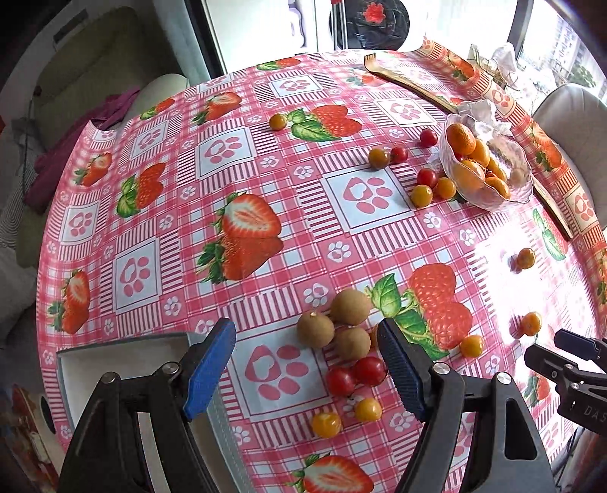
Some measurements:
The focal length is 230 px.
1. depth of the point at (424, 177)
[1] 19.8 centimetres [2] 36.2 centimetres
[1]
2. Depth of the white tray at (125, 348) from the viewer?
[1] 15.5 centimetres [2] 6.0 centimetres [3] 9.6 centimetres [4] 25.0 centimetres
[1]
3. The point at (252, 218) — depth?
[1] 20.9 centimetres [2] 5.5 centimetres [3] 2.8 centimetres [4] 10.7 centimetres
[1]
4. What is the depth value of the point at (332, 314)?
[1] 33.1 centimetres [2] 16.3 centimetres
[2]
